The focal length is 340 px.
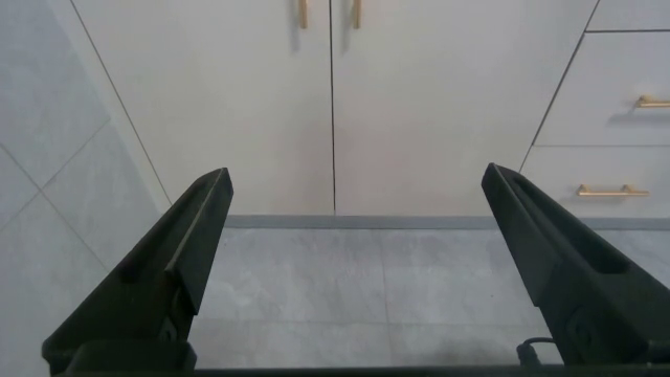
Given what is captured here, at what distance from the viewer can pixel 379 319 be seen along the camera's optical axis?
78.1 cm

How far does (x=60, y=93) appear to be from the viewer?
545 millimetres

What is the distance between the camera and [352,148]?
0.713 metres

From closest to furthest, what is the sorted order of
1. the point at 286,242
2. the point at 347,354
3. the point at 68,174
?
1. the point at 68,174
2. the point at 347,354
3. the point at 286,242

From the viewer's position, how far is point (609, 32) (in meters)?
0.548

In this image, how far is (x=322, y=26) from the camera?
541 mm

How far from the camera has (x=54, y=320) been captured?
1.777ft

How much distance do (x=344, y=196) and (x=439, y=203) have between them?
0.762ft

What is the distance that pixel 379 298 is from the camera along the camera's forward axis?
2.694 feet

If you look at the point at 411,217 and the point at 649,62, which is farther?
the point at 411,217

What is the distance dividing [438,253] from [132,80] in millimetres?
802

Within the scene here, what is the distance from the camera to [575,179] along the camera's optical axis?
776 millimetres

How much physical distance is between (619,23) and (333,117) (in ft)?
1.607

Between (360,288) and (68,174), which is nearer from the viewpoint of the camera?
(68,174)

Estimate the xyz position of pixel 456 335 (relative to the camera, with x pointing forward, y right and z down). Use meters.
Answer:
(0.756, 0.275, 0.320)

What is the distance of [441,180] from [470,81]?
0.244m

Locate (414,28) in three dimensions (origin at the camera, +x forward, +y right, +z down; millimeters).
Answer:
(542, 128, -261)

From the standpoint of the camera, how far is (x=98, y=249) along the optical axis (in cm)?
63.7

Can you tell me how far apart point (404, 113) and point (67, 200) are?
0.609 meters

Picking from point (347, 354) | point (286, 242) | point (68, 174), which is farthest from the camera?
point (286, 242)

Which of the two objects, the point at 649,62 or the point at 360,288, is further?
the point at 360,288

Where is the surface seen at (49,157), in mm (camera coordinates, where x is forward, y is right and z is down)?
(528, -445, -54)

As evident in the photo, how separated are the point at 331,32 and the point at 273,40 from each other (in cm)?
9.5
